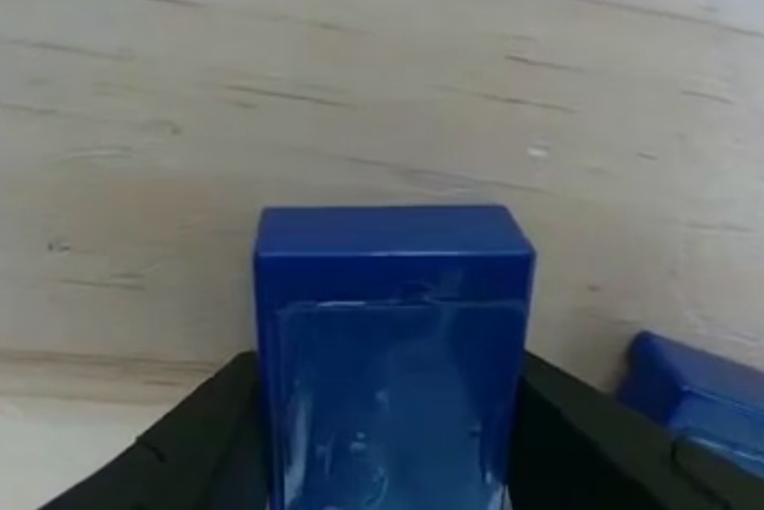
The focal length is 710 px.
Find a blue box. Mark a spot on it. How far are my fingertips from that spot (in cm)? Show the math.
Where the fingertips would meet: pixel (390, 376), depth: about 11.0 cm
Blue box: pixel (393, 283), depth: about 7.8 cm
Forward = object depth - fingertip depth = 7.8 - 11.0 = -3.2 cm
Right of the fingertips: about -0.2 cm
Down from the fingertips: about -1.6 cm
Distance = sqrt(forward^2 + right^2 + down^2) = sqrt((-3.2)^2 + (-0.2)^2 + (-1.6)^2) = 3.6 cm
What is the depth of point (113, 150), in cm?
8.9
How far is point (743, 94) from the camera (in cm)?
8.7
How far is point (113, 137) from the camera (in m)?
0.088
